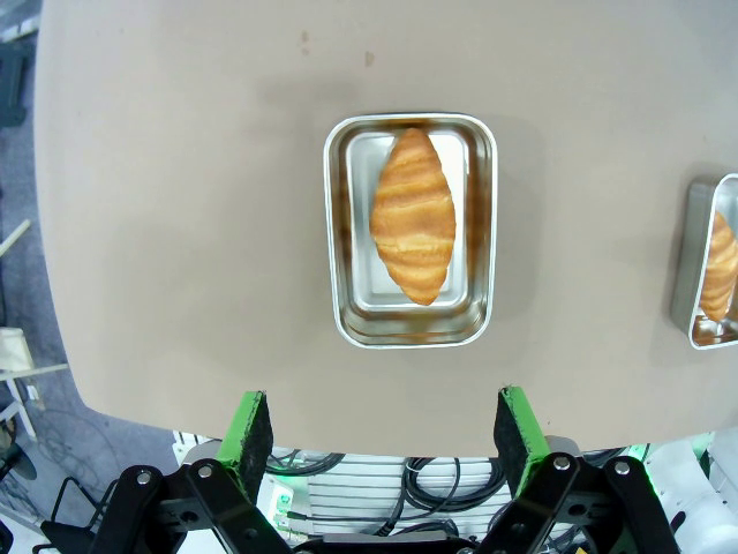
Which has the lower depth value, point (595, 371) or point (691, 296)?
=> point (691, 296)
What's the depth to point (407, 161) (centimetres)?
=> 31.2
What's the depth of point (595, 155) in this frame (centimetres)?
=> 33.0
